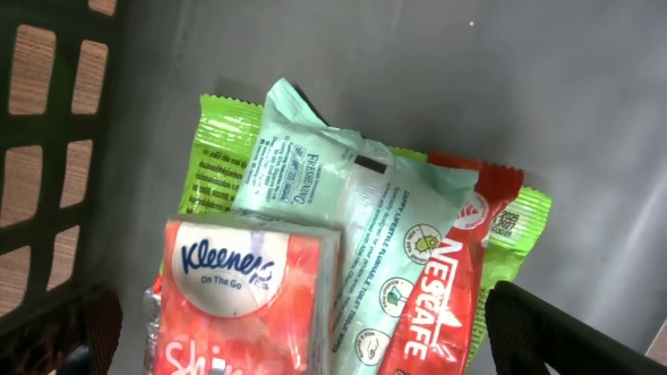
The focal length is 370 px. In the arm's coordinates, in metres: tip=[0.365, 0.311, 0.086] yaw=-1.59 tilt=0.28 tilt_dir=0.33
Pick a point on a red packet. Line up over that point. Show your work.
Red packet: pixel (429, 346)
Spot straight below the gripper: (306, 279)
Error right in the picture ≈ 0.043 m
Error up in the picture ≈ -0.035 m
Picture right, in the arm's axes = (cos(yaw), sin(yaw)) = (cos(-1.59), sin(-1.59)) = (-0.019, -1.000)
Picture up, in the arm's axes = (-sin(yaw), cos(yaw)) = (1.000, -0.019)
Move = error right * picture right + error up * picture up = 0.043 * (-0.019, -1.000) + (-0.035) * (1.000, -0.019) = (-0.036, -0.042) m
Goal = tip + move = (0.365, 0.311) + (-0.036, -0.042) = (0.329, 0.269) m
Length of the move = sqrt((-0.036)^2 + (-0.042)^2) = 0.055 m
Already lined up (within 0.02 m)? 0.055 >= 0.02, so no
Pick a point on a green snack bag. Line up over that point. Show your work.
Green snack bag: pixel (520, 222)
Spot straight below the gripper: (306, 279)
Error right in the picture ≈ 0.082 m
Error up in the picture ≈ 0.005 m
Picture right, in the arm's axes = (cos(yaw), sin(yaw)) = (cos(-1.59), sin(-1.59)) = (-0.019, -1.000)
Picture up, in the arm's axes = (-sin(yaw), cos(yaw)) = (1.000, -0.019)
Move = error right * picture right + error up * picture up = 0.082 * (-0.019, -1.000) + 0.005 * (1.000, -0.019) = (0.003, -0.082) m
Goal = tip + move = (0.365, 0.311) + (0.003, -0.082) = (0.368, 0.229) m
Length of the move = sqrt(0.003^2 + (-0.082)^2) = 0.082 m
Already lined up (within 0.02 m)? 0.082 >= 0.02, so no
